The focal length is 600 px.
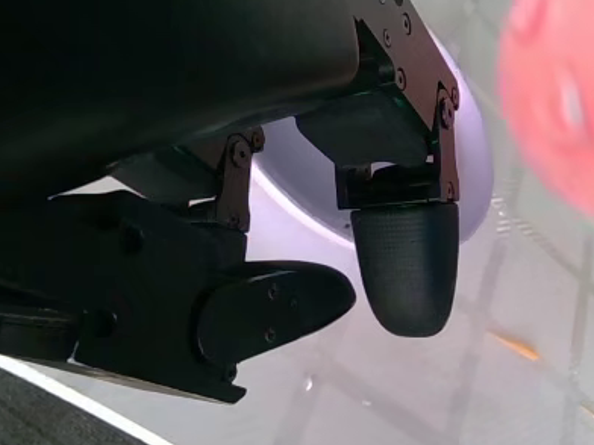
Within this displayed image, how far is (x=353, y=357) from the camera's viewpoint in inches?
11.89

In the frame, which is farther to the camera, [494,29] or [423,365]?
[494,29]

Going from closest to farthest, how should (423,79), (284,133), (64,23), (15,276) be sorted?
(64,23)
(15,276)
(423,79)
(284,133)

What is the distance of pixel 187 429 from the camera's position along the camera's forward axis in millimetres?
246

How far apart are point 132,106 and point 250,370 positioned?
0.746 ft

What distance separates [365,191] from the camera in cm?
12.5

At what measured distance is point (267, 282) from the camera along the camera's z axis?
0.360ft

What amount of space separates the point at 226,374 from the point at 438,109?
61 millimetres

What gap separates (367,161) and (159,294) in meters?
0.047

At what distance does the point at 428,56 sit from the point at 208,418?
0.628 ft

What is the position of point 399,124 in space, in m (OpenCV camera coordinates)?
(0.018, -0.017, 0.102)

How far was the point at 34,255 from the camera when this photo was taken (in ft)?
0.249

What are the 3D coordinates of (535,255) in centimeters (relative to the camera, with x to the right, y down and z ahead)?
(17.3, 2.4, 42.0)

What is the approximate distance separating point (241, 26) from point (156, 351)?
0.052 metres

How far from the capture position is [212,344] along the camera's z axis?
0.330 ft

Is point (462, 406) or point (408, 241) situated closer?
point (408, 241)

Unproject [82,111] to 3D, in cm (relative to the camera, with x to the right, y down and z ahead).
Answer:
(-1.8, -1.0, 5.4)

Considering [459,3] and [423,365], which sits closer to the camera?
[423,365]

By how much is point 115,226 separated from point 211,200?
37 mm

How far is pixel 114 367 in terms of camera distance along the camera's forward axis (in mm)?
86

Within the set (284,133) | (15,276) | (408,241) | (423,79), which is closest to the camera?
(15,276)

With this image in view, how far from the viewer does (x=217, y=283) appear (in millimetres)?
103

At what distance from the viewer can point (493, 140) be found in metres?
0.448
